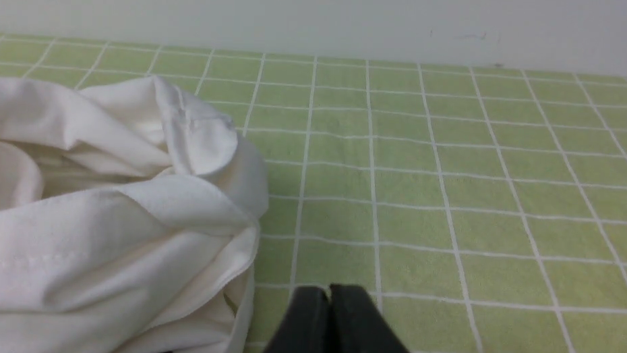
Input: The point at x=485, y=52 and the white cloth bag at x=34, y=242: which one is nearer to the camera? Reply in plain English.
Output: Comparing how far the point at x=485, y=52 and the white cloth bag at x=34, y=242 are from the camera, the nearer is the white cloth bag at x=34, y=242.
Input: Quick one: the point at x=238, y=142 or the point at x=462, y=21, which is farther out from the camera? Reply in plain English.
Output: Checking the point at x=462, y=21 against the point at x=238, y=142, the farther from the camera turns out to be the point at x=462, y=21.
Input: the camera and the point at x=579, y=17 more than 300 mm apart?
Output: yes
